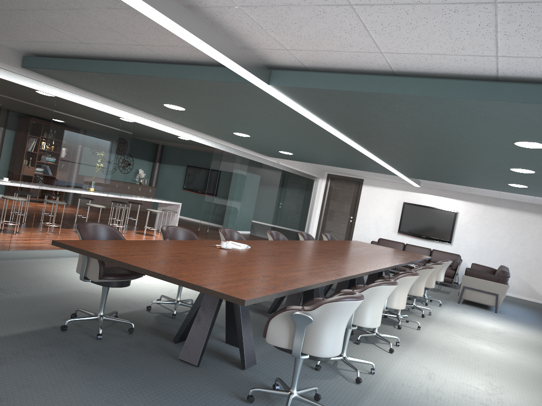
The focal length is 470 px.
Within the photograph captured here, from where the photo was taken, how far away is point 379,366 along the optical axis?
3.91 m

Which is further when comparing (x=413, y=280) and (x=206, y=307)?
(x=413, y=280)

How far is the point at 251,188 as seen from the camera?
31.8 feet

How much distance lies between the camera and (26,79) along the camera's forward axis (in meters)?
4.97

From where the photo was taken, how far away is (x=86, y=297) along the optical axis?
4.27m

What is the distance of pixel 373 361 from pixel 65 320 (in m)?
2.51

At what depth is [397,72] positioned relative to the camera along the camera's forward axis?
315cm

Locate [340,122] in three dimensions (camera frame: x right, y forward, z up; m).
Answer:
(0.66, 4.45, 0.77)

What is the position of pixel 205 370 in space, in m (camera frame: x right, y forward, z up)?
(-0.43, 3.12, -1.11)

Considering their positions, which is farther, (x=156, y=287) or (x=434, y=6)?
(x=156, y=287)

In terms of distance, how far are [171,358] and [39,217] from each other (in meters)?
3.10

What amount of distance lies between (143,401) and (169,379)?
338 mm

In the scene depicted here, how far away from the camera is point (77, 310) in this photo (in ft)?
11.8

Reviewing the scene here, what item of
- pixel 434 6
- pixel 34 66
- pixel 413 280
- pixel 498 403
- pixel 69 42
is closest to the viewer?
pixel 434 6

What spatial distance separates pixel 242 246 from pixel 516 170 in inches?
129

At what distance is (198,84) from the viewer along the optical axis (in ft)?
13.0

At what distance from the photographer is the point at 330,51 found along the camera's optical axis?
2.98 m

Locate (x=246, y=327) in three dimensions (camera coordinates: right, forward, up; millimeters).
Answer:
(-174, 3325, -883)

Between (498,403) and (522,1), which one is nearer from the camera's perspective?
(522,1)

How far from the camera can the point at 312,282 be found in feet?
10.3

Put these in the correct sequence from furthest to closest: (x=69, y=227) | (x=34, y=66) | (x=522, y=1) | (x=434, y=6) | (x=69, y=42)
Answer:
(x=69, y=227) > (x=34, y=66) > (x=69, y=42) > (x=434, y=6) > (x=522, y=1)

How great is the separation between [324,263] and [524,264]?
8378 millimetres

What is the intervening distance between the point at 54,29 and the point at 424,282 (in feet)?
14.9
